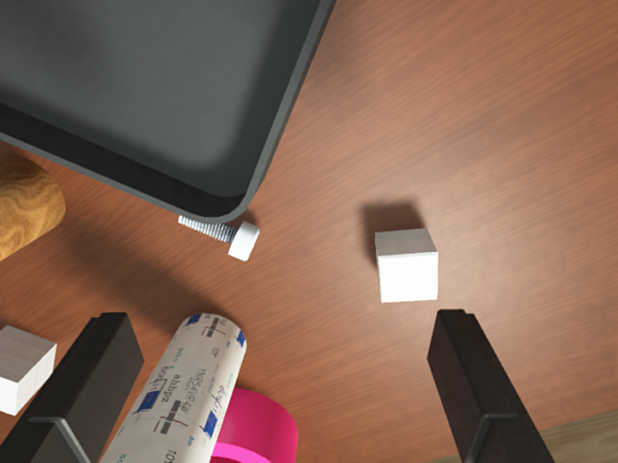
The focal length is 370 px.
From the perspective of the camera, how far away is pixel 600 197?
209 mm

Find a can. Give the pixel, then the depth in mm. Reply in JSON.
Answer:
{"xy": [184, 396], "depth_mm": 206}

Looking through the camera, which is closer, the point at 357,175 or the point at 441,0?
the point at 441,0

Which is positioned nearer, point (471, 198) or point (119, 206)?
point (471, 198)

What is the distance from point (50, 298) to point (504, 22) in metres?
0.346

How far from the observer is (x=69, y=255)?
0.261 metres

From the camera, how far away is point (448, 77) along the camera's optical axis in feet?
0.616

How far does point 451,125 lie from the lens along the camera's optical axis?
0.198 meters

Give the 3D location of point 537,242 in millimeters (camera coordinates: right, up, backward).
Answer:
(140, -7, -224)

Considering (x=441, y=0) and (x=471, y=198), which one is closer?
(x=441, y=0)

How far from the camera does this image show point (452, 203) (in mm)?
218

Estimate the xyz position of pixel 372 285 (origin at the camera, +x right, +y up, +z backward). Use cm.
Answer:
(4.4, -3.7, -24.9)

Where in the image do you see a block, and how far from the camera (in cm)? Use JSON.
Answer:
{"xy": [406, 265], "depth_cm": 20.3}

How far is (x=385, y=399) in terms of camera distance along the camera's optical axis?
299 millimetres

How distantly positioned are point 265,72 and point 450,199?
0.416ft

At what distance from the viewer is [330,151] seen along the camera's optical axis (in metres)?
0.210

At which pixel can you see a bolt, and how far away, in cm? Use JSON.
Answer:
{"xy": [229, 234], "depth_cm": 22.4}

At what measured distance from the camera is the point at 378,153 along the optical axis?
0.684 ft

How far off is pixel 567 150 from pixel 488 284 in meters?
0.092

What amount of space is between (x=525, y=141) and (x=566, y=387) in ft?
0.653
